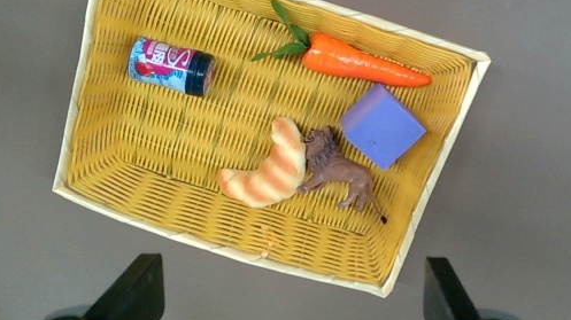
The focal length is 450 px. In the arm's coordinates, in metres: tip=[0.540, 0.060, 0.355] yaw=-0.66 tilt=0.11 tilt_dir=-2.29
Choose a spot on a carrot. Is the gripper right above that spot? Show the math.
Carrot: at (329, 56)
Spot straight below the gripper: (316, 89)
Error right in the image ~ 0.014 m
Error up in the image ~ 0.040 m
Image right, in the arm's axes = (cos(yaw), sin(yaw)) = (cos(-0.66), sin(-0.66)) = (0.790, -0.613)
Image up, in the arm's axes = (-sin(yaw), cos(yaw)) = (0.613, 0.790)
Move = error right * image right + error up * image up = 0.014 * (0.790, -0.613) + 0.040 * (0.613, 0.790) = (0.036, 0.023) m
New position = tip + move = (0.540, 0.060) + (0.036, 0.023) = (0.576, 0.083) m
Distance to move = sqrt(0.036**2 + 0.023**2) = 0.043 m
Lined up (within 0.02 m)? 0.043 >= 0.02, so no
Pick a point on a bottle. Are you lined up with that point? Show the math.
Bottle: at (183, 69)
Spot straight below the gripper: (316, 89)
Error right in the image ~ -0.134 m
Error up in the image ~ 0.033 m
Image right, in the arm's axes = (cos(yaw), sin(yaw)) = (cos(-0.66), sin(-0.66)) = (0.790, -0.613)
Image up, in the arm's axes = (-sin(yaw), cos(yaw)) = (0.613, 0.790)
Move = error right * image right + error up * image up = -0.134 * (0.790, -0.613) + 0.033 * (0.613, 0.790) = (-0.086, 0.108) m
New position = tip + move = (0.540, 0.060) + (-0.086, 0.108) = (0.454, 0.168) m
Distance to move = sqrt((-0.086)**2 + 0.108**2) = 0.138 m
Lined up (within 0.02 m)? 0.138 >= 0.02, so no
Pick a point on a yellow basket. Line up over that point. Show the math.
Yellow basket: at (145, 146)
Spot straight below the gripper: (316, 89)
Error right in the image ~ -0.204 m
Error up in the image ~ -0.066 m
Image right, in the arm's axes = (cos(yaw), sin(yaw)) = (cos(-0.66), sin(-0.66)) = (0.790, -0.613)
Image up, in the arm's axes = (-sin(yaw), cos(yaw)) = (0.613, 0.790)
Move = error right * image right + error up * image up = -0.204 * (0.790, -0.613) + (-0.066) * (0.613, 0.790) = (-0.202, 0.073) m
New position = tip + move = (0.540, 0.060) + (-0.202, 0.073) = (0.338, 0.133) m
Distance to move = sqrt((-0.202)**2 + 0.073**2) = 0.215 m
Lined up before moving (within 0.02 m)? 0.215 >= 0.02, so no
